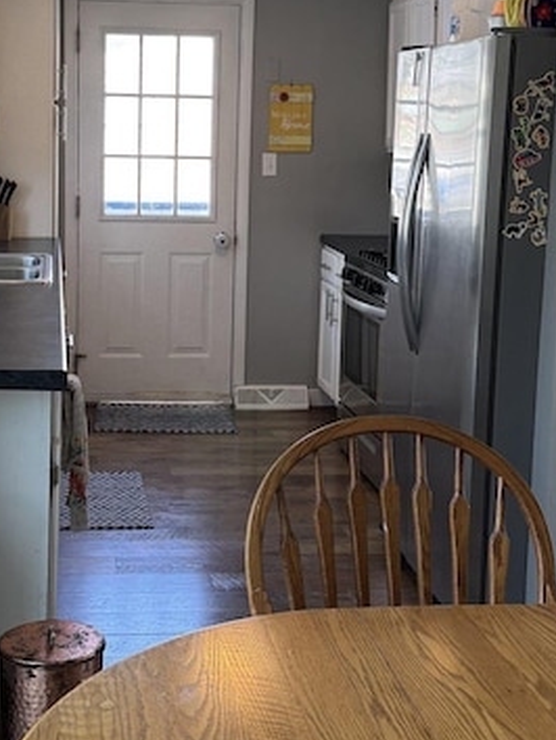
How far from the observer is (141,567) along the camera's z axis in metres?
3.87

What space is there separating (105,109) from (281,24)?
0.96 m

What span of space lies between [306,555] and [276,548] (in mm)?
101

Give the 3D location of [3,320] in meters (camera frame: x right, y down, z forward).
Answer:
(-0.78, -0.14, 3.31)

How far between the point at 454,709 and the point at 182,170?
473 centimetres

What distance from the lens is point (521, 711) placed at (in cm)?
138

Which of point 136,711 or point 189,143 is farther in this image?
point 189,143

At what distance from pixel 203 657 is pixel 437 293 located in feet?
7.47

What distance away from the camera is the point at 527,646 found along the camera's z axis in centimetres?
156

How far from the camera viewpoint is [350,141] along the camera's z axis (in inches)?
233

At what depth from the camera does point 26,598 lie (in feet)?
9.41

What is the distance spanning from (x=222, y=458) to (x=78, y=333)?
4.01ft

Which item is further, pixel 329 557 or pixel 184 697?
pixel 329 557

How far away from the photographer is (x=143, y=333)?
5946 mm

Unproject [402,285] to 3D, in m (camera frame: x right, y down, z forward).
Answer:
(0.40, -0.28, 3.89)

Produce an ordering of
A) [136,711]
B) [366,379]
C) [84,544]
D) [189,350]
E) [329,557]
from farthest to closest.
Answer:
[189,350] > [366,379] > [84,544] > [329,557] > [136,711]

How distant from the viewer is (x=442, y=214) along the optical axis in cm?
357

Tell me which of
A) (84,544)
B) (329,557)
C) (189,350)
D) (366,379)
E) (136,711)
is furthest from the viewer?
(189,350)

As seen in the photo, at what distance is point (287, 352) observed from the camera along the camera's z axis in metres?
6.06

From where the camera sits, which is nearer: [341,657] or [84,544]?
[341,657]

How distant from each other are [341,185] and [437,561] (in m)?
2.68

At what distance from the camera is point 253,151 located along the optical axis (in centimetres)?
585

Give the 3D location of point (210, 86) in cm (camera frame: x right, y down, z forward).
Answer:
(-34, -140, 577)
